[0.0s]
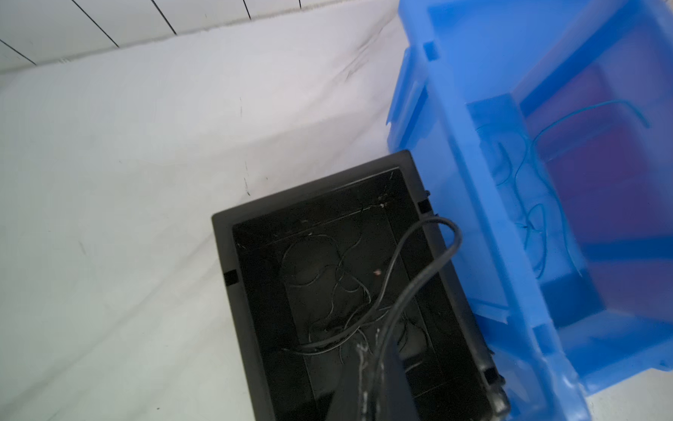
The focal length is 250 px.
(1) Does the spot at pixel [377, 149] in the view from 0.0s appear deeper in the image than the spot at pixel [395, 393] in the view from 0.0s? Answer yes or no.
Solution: yes
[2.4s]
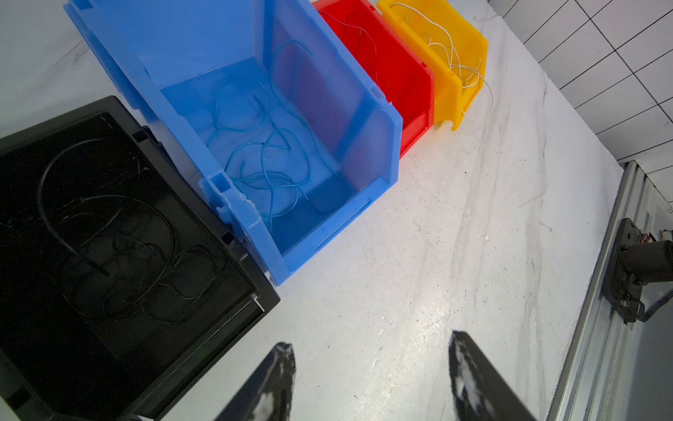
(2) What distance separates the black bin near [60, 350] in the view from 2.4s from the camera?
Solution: 6.6 inches
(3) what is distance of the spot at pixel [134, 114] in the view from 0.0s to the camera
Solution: 9.4 inches
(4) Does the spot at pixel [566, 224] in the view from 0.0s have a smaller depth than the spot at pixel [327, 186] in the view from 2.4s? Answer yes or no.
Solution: yes
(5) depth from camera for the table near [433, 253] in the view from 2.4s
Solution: 12.4 inches
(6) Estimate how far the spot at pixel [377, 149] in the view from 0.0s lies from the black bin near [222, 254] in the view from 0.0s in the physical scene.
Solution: 6.0 inches
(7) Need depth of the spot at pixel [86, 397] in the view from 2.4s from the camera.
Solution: 6.2 inches
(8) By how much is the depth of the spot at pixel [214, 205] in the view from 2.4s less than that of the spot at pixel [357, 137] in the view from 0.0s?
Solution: 2.2 inches
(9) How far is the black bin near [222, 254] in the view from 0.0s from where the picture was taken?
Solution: 5.4 inches
